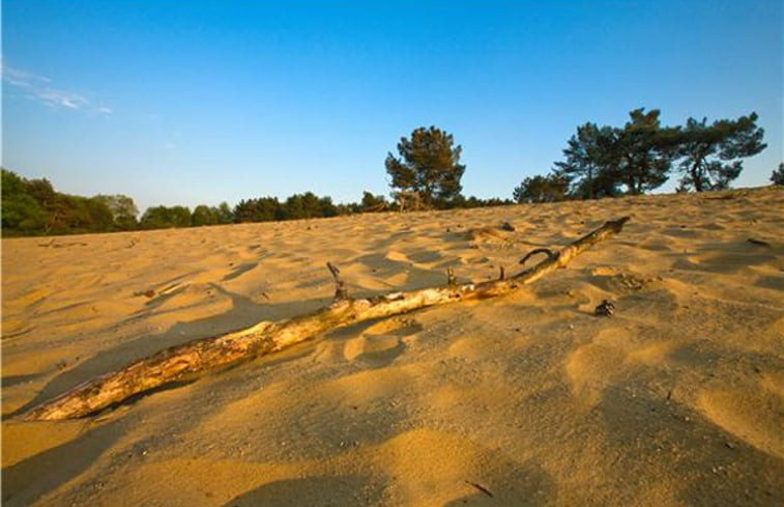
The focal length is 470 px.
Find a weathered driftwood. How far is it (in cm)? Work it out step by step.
Location: (290, 333)
Opposite edges: (21, 416), (626, 221)
Size in pixels = √((626 − 21)² + (416 − 221)²) = 636 px
Real size ≈ 170.0 cm
Distance from the camera = focal length × real size / size in pixels = 470 × 170.0 / 636 = 125.6 cm
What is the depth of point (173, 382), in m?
1.18
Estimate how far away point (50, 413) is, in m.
1.02
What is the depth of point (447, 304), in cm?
158.9
